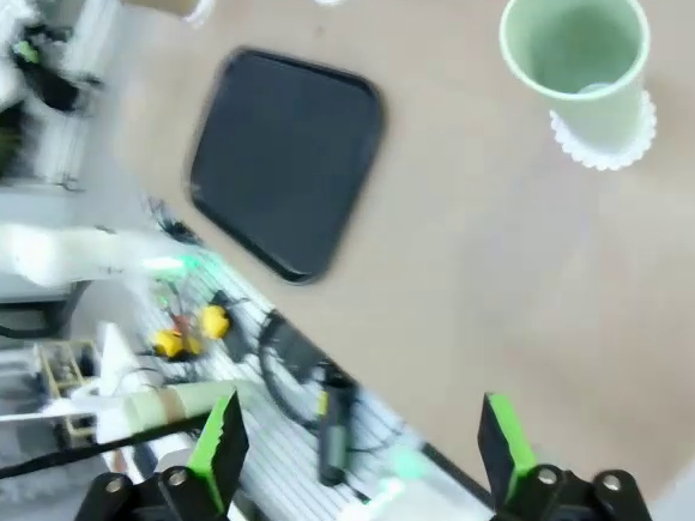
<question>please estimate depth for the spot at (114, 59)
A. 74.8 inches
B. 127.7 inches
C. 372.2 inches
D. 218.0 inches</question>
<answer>B. 127.7 inches</answer>
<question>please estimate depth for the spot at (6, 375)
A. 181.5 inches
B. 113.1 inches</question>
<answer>B. 113.1 inches</answer>
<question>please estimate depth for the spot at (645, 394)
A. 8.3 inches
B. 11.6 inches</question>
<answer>B. 11.6 inches</answer>
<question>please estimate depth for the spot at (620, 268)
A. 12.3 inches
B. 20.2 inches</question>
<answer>A. 12.3 inches</answer>
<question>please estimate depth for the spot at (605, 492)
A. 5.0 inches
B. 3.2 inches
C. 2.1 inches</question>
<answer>B. 3.2 inches</answer>
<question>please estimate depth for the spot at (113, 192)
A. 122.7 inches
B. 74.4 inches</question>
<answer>A. 122.7 inches</answer>
